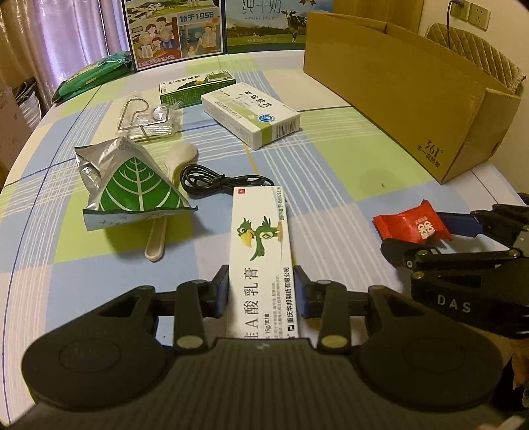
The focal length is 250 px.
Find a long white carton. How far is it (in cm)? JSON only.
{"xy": [261, 308], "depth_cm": 12.7}
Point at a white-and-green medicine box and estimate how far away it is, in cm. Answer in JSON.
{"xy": [186, 90], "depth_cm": 31.1}
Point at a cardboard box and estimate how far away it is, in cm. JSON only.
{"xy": [445, 111], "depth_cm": 19.3}
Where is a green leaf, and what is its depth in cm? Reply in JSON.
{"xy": [136, 189], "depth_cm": 16.4}
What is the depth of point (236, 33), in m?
0.465
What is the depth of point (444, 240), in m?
0.189
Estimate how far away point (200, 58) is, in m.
0.487
